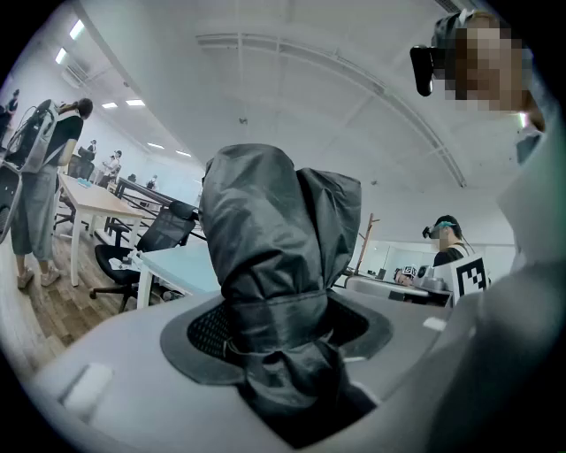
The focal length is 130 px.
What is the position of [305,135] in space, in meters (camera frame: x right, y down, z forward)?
(0.641, -2.172, 2.896)

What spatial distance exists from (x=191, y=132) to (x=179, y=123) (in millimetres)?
390

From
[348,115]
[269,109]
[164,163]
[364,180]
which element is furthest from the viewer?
[164,163]

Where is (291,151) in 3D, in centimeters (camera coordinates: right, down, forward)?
(35.2, -213.8, 364.2)

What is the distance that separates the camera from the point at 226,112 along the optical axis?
2.584m

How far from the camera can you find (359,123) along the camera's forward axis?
6.672 ft

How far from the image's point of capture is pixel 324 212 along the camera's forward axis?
107 mm

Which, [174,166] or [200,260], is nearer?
[200,260]

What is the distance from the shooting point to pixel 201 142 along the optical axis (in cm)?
262.6

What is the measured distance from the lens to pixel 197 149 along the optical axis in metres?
2.666

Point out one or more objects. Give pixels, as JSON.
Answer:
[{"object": "umbrella", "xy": [276, 264]}]

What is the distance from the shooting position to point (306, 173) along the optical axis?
11.2cm

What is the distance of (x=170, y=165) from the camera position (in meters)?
4.937

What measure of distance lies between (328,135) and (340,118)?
1.783 feet

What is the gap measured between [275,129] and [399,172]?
10.972 feet

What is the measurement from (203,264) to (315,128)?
330.5 cm

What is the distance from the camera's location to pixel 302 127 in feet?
8.827

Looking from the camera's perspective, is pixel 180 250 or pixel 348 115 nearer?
pixel 180 250
